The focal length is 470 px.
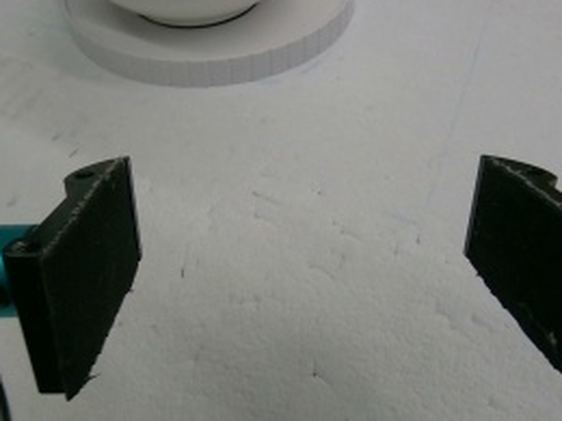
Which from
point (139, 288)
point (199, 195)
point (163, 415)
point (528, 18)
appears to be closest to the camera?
point (163, 415)

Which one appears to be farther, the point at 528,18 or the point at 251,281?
the point at 528,18

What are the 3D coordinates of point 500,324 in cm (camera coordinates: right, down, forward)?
(7.1, 3.7, 15.5)

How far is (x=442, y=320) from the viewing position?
6.14 inches

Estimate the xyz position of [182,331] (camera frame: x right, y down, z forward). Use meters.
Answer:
(-0.032, 0.040, 0.153)

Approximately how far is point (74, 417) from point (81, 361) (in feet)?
0.237

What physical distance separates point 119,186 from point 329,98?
0.469 ft

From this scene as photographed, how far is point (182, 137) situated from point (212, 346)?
9.8 centimetres

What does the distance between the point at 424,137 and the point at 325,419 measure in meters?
0.127

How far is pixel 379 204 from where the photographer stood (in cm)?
18.5

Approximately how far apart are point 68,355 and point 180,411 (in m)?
0.072

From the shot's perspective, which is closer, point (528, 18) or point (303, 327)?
point (303, 327)

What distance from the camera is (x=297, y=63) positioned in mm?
237

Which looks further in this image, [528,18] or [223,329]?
[528,18]

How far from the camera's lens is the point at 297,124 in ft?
0.697

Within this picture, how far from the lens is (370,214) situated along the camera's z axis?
18.2 centimetres

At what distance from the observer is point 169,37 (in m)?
0.232

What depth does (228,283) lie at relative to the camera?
0.163 metres

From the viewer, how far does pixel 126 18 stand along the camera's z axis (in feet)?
0.795

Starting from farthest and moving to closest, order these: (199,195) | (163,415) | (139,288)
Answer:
(199,195) > (139,288) > (163,415)

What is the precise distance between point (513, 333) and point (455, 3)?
20.2cm

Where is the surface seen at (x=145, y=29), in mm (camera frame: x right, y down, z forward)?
(-69, -93, 237)

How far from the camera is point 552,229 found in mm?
87
